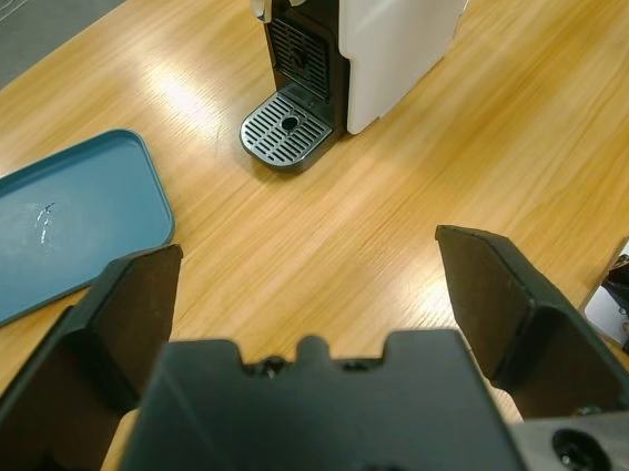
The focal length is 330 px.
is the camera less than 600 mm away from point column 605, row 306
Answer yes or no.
Yes.
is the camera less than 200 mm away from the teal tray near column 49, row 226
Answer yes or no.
No.
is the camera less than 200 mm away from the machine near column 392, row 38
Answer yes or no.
No.
